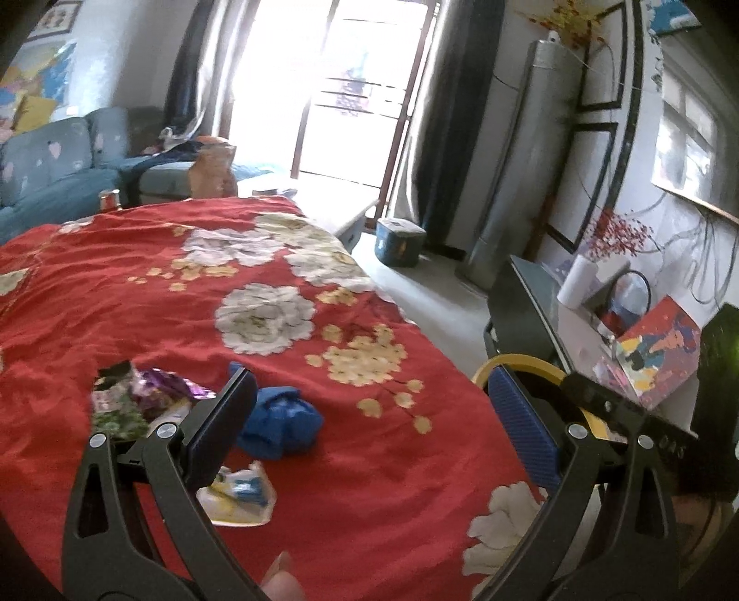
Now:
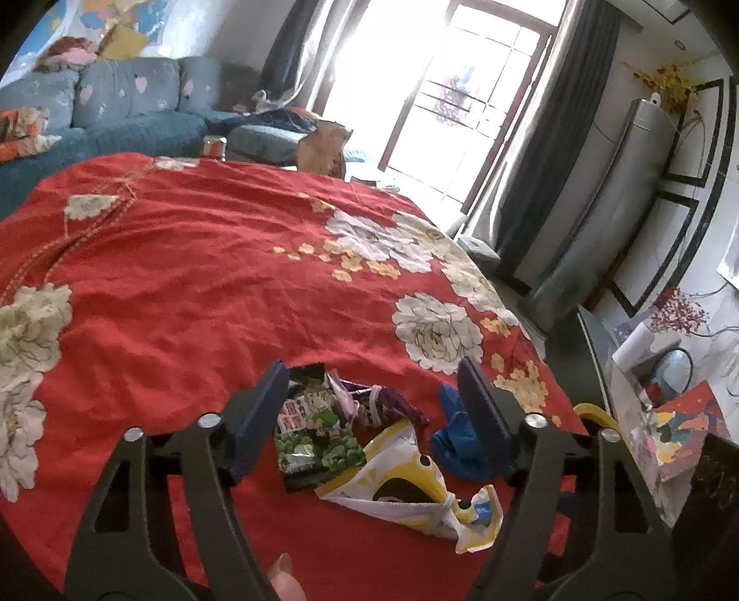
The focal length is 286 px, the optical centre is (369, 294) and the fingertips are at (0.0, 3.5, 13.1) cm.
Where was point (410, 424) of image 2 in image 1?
[185, 401]
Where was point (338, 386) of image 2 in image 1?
[134, 375]
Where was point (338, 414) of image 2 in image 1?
[130, 396]
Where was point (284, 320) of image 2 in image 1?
[123, 334]
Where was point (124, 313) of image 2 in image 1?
[30, 354]
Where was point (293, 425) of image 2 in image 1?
[107, 408]
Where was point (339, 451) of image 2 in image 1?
[131, 425]
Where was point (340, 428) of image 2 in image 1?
[131, 407]
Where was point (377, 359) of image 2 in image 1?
[188, 351]
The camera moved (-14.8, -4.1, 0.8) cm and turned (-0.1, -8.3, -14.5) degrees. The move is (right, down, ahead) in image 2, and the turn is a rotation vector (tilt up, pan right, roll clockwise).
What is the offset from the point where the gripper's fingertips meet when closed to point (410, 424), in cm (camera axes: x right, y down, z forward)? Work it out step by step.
In image 1: (185, 401)
Lens distortion: too large to triangulate
Estimated depth ≈ 17.3 cm
Right of the camera ≈ 2.7 cm
Down from the camera ≈ 8.6 cm
From the fingertips = (right, down, depth) − fingertips = (2.7, 8.6, 17.3) − (0.0, 3.5, 13.1) = (2.7, 5.1, 4.2) cm
If I closed now, would that point be between the fingertips? no
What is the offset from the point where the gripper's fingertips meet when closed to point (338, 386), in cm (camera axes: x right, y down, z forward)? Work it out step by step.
In image 1: (134, 375)
Lens distortion: too large to triangulate
Estimated depth ≈ 17.6 cm
Right of the camera ≈ -2.0 cm
Down from the camera ≈ 5.9 cm
From the fingertips = (right, down, depth) − fingertips = (-2.0, 5.9, 17.6) − (0.0, 3.5, 13.1) = (-2.0, 2.4, 4.5) cm
If I closed now, would that point be between the fingertips? no
